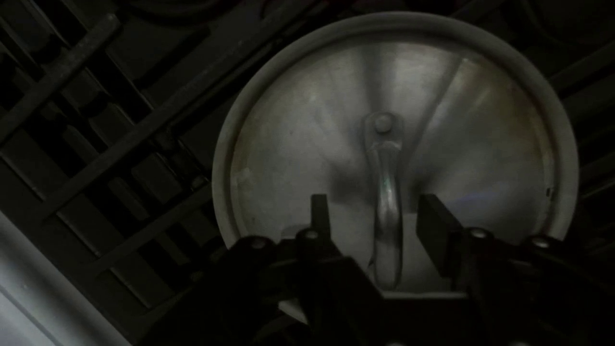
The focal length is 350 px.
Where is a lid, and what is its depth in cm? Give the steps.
Pixel: (415, 66)
Opposite edges: (233, 104), (575, 194)
Apparent span = sqrt((575 - 233)^2 + (194 - 104)^2) = 354 px
Real span ≈ 16.5 cm
Depth = focal length * real span / apparent span = 350 * 16.5 / 354 = 16.3 cm
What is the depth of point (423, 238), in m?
0.160
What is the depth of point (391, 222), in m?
0.159
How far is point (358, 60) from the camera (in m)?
0.165
